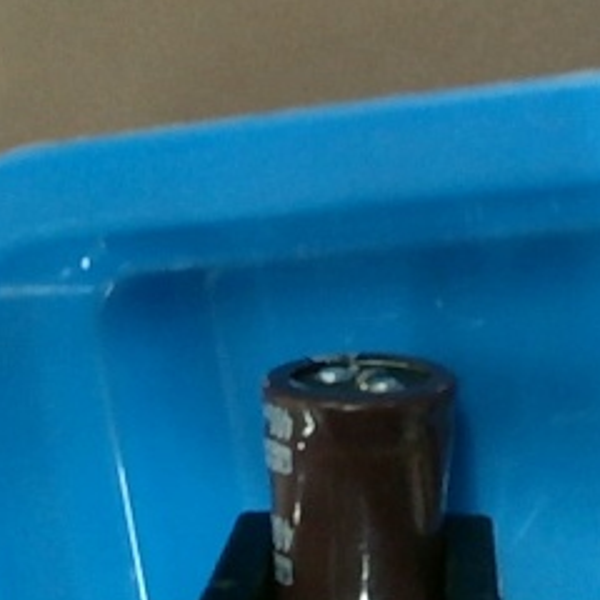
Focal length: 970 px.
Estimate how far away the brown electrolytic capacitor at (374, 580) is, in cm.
14.5
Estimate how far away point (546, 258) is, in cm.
16.1
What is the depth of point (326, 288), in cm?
16.8
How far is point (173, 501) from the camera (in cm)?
18.1
